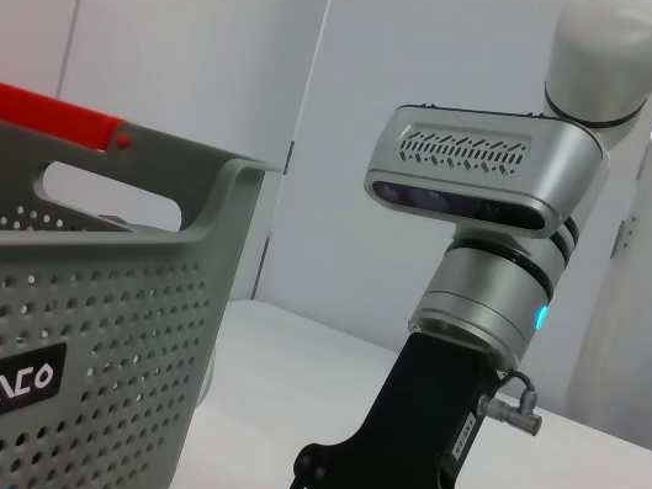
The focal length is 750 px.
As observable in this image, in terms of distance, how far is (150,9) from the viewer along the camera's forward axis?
63.9cm

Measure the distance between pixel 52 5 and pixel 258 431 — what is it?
345mm

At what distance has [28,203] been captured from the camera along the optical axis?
1.590ft

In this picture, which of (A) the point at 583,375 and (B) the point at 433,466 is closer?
(B) the point at 433,466

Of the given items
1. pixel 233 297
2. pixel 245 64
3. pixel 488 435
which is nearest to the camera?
pixel 488 435

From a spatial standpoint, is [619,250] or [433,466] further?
[619,250]

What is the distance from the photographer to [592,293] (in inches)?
32.53

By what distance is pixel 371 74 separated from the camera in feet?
2.929

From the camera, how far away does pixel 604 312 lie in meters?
0.827

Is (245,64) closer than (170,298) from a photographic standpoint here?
No

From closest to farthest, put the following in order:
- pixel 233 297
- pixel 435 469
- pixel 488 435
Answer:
1. pixel 435 469
2. pixel 488 435
3. pixel 233 297

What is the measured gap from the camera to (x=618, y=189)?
0.812 meters

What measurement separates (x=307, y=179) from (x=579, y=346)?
1.223 feet

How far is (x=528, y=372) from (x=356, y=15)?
462 mm

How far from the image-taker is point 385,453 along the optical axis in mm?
317

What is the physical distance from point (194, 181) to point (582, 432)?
52.8cm

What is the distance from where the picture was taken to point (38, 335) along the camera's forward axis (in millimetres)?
267

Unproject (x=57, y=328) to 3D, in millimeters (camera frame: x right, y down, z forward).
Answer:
(-97, 30, 274)

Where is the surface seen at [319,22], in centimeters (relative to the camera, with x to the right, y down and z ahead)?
(-0.7, -26.5, 89.8)

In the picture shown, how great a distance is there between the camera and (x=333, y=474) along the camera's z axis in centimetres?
32.1

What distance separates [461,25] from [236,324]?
0.422m

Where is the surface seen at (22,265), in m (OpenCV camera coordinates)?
(-0.100, 0.007, 0.249)

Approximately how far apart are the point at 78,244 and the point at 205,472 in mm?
253
